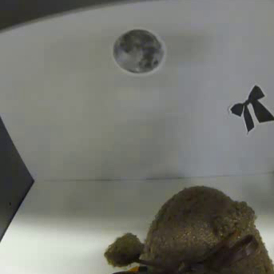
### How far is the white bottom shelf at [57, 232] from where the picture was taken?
23.0 centimeters.

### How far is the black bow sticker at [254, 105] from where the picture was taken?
20.7 centimeters.

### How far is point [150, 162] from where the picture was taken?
26.1 centimeters.

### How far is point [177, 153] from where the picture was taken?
25.0 centimeters.

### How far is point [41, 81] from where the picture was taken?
21.5 centimeters.

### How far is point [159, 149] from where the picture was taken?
24.9 centimeters.

